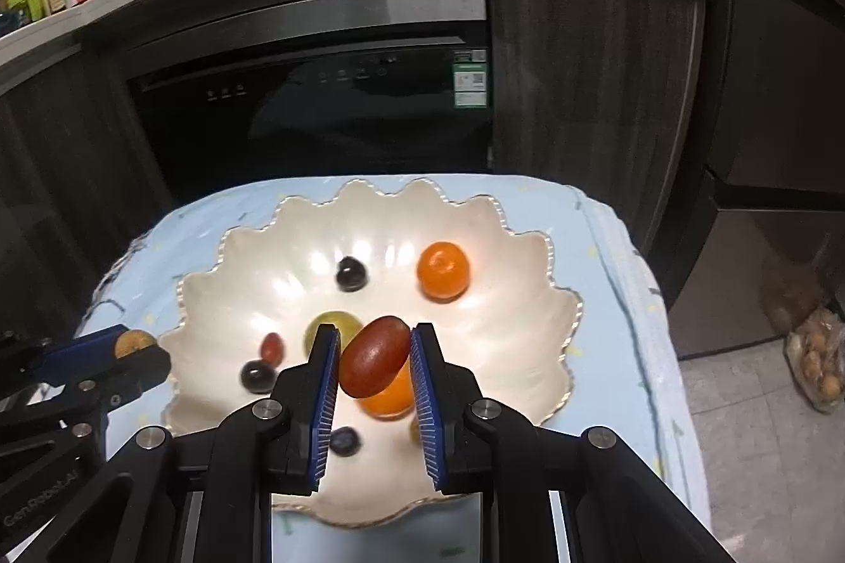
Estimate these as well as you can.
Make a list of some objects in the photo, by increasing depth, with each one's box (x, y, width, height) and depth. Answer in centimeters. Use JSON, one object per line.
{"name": "dark blueberry", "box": [330, 427, 31, 30], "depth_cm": 21.7}
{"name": "orange fruit", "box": [358, 360, 57, 60], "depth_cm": 22.2}
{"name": "dark blueberry", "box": [240, 359, 37, 35], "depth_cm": 25.5}
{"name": "green fruit", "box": [304, 311, 59, 45], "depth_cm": 25.6}
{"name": "orange fruit", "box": [416, 242, 54, 59], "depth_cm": 29.7}
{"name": "dark blueberry", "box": [336, 256, 32, 36], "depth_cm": 32.7}
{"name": "white scalloped plate", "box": [160, 179, 422, 348], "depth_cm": 35.3}

